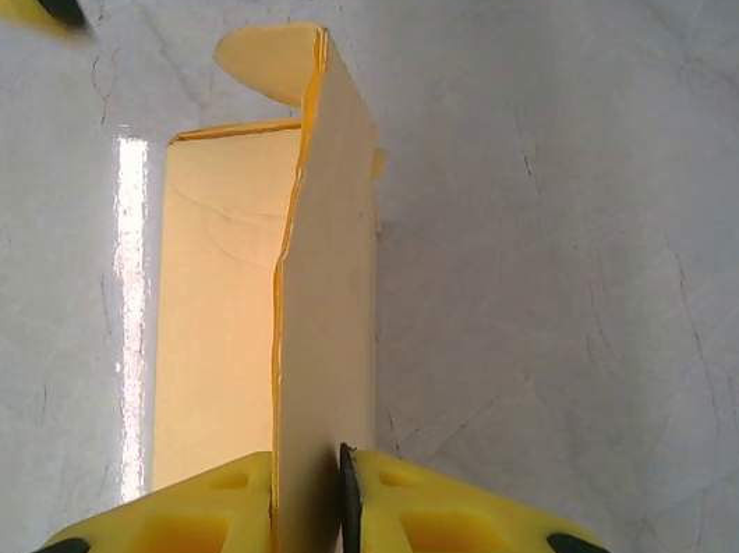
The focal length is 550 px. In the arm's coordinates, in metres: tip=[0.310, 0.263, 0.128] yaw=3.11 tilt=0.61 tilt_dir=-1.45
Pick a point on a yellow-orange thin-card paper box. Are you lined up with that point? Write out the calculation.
Yellow-orange thin-card paper box: pixel (236, 217)
Going straight down, the gripper lands at: (314, 481)
Gap right in the picture ≈ -0.017 m
Gap up in the picture ≈ 0.050 m
Picture right, in the arm's axes = (cos(yaw), sin(yaw)) = (cos(3.11), sin(3.11)) = (-1.000, 0.032)
Picture up, in the arm's axes = (-sin(yaw), cos(yaw)) = (-0.032, -1.000)
Move = gap right × picture right + gap up × picture up = -0.017 × (-1.000, 0.032) + 0.050 × (-0.032, -1.000) = (0.015, -0.051) m
Target = tip + move = (0.310, 0.263) + (0.015, -0.051) = (0.325, 0.212) m
Distance to move = √(0.015² + (-0.051)²) = 0.053 m
Lined up (within 0.02 m)? 0.053 ≥ 0.02, so no
